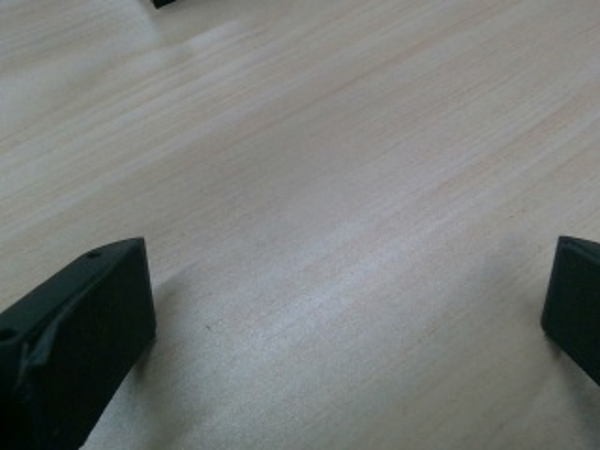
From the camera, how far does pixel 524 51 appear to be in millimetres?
142

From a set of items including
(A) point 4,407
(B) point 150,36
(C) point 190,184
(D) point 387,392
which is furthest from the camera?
(B) point 150,36

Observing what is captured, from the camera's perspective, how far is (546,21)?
0.489ft

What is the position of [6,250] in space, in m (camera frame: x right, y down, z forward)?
(-0.079, 0.007, 0.110)

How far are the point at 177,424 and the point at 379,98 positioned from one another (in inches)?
4.32

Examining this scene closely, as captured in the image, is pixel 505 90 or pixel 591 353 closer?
pixel 591 353

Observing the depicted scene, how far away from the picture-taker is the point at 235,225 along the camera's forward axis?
112 mm

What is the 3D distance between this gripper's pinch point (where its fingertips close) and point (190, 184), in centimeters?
4.8

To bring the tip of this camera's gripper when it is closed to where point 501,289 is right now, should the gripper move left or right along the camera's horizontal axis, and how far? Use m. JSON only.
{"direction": "right", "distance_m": 0.040}

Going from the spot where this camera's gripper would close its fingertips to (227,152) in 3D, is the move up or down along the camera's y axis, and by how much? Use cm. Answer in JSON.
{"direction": "up", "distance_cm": 2.9}

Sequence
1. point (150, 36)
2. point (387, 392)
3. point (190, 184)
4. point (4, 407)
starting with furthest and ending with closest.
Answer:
point (150, 36), point (190, 184), point (387, 392), point (4, 407)

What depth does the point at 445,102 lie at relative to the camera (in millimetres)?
132

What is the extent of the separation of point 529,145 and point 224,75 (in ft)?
0.331

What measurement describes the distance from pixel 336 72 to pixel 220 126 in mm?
44

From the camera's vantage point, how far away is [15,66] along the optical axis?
141mm

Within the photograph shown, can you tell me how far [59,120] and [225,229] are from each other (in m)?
0.068

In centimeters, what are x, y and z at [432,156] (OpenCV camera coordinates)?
(4.0, -2.1, 12.2)

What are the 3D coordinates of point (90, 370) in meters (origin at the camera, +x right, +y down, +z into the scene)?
(-0.034, 0.024, 0.066)

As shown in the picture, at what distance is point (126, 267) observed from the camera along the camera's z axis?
7.7 centimetres

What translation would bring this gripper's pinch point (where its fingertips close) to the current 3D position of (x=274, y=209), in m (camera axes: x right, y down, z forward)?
(-0.019, -0.012, 0.001)

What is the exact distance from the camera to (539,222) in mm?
112

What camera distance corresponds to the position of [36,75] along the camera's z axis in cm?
13.8

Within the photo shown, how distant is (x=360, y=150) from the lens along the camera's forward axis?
0.405ft

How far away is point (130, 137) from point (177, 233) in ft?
0.124

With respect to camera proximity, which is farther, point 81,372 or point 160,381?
point 160,381

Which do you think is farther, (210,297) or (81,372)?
(210,297)

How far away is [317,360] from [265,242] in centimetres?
3.4
